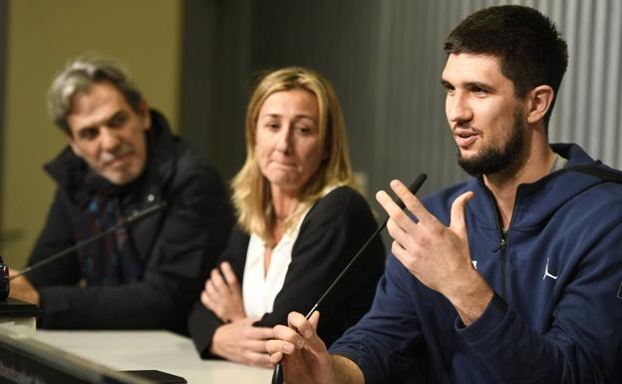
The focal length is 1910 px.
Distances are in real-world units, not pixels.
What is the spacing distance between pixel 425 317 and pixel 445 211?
0.78 ft

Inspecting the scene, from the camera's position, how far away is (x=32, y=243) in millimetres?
9394

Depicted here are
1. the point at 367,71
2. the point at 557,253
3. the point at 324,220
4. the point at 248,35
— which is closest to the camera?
the point at 557,253

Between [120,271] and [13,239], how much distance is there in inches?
121

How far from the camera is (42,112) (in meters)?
9.30

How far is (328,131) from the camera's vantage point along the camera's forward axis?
513cm

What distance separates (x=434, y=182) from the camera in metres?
7.58

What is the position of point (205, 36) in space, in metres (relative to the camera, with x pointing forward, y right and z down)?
(10.21, -0.56, -0.83)

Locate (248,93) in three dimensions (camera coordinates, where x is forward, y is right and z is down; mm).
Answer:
(5511, -180, -285)

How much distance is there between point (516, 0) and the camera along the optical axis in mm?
6679

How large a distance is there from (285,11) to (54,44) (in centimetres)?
117

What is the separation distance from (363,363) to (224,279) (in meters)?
1.67

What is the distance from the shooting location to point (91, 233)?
6440 mm

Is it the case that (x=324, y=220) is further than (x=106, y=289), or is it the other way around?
(x=106, y=289)

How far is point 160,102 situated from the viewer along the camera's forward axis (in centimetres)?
983

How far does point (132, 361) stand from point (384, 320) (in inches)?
34.1

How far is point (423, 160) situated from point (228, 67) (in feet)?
9.13

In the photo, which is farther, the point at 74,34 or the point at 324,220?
the point at 74,34

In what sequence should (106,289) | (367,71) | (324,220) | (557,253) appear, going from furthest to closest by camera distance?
(367,71) → (106,289) → (324,220) → (557,253)

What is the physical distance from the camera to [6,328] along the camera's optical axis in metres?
2.93

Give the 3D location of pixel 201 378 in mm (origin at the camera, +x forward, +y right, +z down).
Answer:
(4292, -245, 419)

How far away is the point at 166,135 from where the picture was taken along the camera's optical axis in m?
6.66
